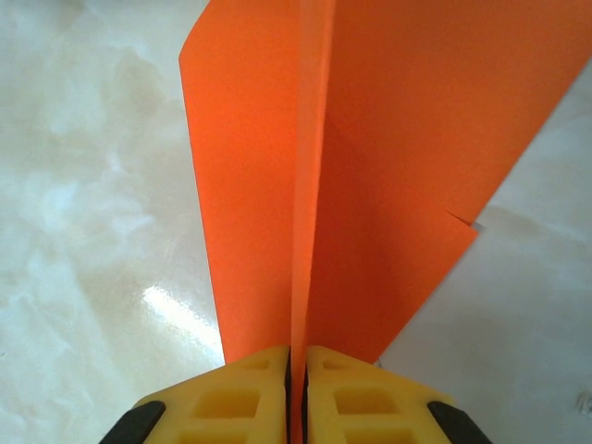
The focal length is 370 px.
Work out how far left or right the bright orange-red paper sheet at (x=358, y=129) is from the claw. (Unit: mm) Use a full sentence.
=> The off-center distance of the bright orange-red paper sheet at (x=358, y=129) from the gripper centerline is 15 millimetres right.
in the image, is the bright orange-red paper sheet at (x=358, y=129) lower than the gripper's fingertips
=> No.
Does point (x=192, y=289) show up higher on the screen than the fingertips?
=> Yes.
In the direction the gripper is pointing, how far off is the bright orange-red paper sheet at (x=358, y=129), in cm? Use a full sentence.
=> In the gripper's forward direction, the gap from the tips to the bright orange-red paper sheet at (x=358, y=129) measures 2.6 centimetres.
